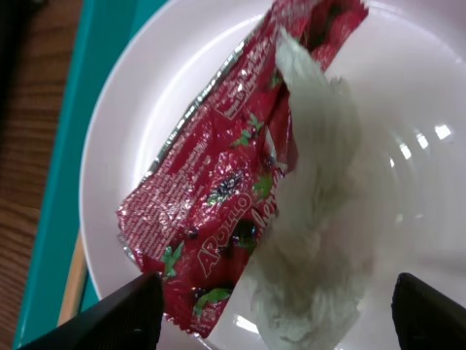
the white plate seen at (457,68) side relative to gripper (left/right) = right
the white plate vertical offset from gripper line, end-effector frame = up: 2 inches
side shift to align with the teal tray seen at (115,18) = left: 3 inches
the white plate camera distance = 4 inches
left-right and up-down from the gripper's centerline to the red wrapper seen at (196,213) = left: 1 inch, up: 0 inches
measured depth of the teal tray = 6 inches
Own-frame vertical gripper shift toward the teal tray = up
